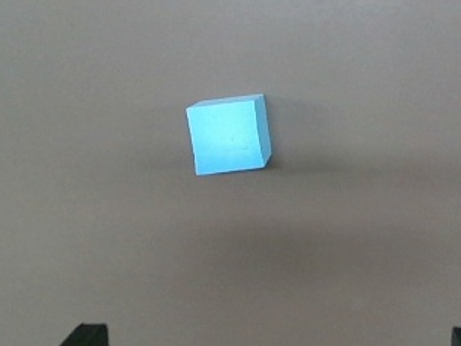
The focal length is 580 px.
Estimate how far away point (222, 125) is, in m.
0.503
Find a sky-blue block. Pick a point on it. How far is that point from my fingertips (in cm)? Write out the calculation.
Where the fingertips would meet: pixel (282, 338), depth ≈ 16.4 cm
Sky-blue block: pixel (229, 126), depth ≈ 50.3 cm
Forward = object depth - fingertip depth = 50.3 - 16.4 = 33.9 cm
Right of the fingertips ≈ -6.7 cm
Down from the fingertips ≈ -5.6 cm
Distance = √(forward² + right² + down²) = √(33.9² + (-6.7)² + (-5.6)²) = 35.0 cm
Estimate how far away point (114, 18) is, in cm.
54.7
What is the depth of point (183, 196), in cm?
57.3
